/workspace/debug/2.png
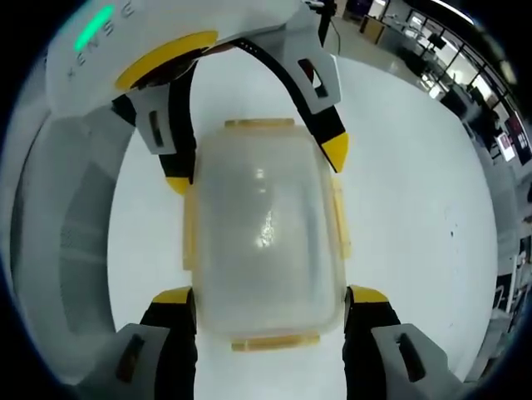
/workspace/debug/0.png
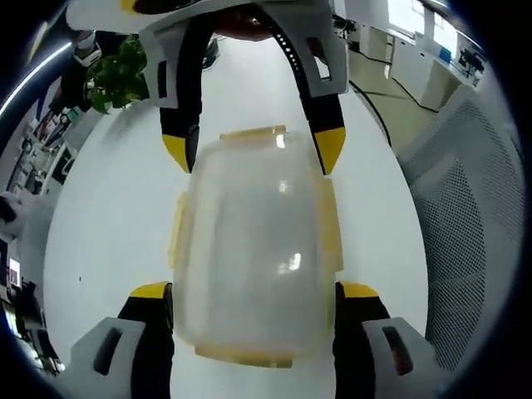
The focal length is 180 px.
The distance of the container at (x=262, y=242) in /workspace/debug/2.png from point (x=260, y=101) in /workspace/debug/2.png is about 217mm.
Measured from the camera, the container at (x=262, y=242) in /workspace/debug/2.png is 153mm away.
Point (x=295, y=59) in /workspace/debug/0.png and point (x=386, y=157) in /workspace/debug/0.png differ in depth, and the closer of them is point (x=295, y=59) in /workspace/debug/0.png.
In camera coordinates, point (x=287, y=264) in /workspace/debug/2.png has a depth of 146mm.
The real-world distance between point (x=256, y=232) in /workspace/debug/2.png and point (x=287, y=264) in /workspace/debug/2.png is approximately 39mm.
